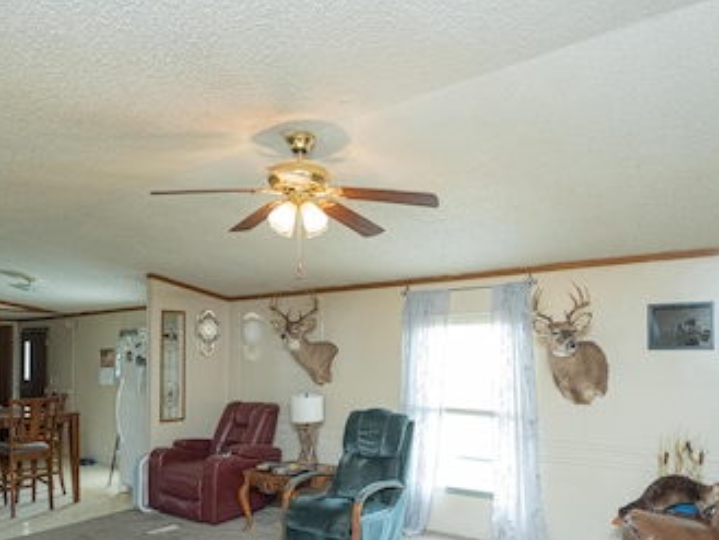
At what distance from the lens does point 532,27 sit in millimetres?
1903

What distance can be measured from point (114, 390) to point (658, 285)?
7.01m

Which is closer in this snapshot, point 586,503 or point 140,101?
point 140,101

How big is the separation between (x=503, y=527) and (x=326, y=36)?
4.00 metres

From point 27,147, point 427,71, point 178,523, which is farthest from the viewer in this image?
point 178,523

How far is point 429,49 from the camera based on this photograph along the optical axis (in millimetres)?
2021

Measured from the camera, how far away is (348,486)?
4744mm

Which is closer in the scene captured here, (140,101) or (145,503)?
(140,101)

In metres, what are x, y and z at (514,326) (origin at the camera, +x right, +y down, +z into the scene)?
(1.24, 0.47, 4.76)

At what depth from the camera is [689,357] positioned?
4.09m

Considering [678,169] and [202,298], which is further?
[202,298]

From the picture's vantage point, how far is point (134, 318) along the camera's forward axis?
8118 mm

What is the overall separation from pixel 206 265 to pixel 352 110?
11.7 ft

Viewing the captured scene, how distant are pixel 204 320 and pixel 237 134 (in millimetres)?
4337

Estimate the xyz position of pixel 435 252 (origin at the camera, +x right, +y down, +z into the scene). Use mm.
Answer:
(598, -118, 4697)

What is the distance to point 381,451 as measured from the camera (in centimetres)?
475

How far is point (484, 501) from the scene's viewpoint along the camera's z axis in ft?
16.1

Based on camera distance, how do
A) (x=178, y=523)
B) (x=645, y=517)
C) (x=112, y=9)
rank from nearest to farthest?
(x=112, y=9), (x=645, y=517), (x=178, y=523)

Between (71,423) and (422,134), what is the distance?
5.41 meters

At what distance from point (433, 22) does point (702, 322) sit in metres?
3.24

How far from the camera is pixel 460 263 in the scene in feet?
16.0

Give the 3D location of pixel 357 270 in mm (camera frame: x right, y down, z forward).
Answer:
(-19, 21, 5407)

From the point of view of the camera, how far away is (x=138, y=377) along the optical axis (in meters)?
7.48
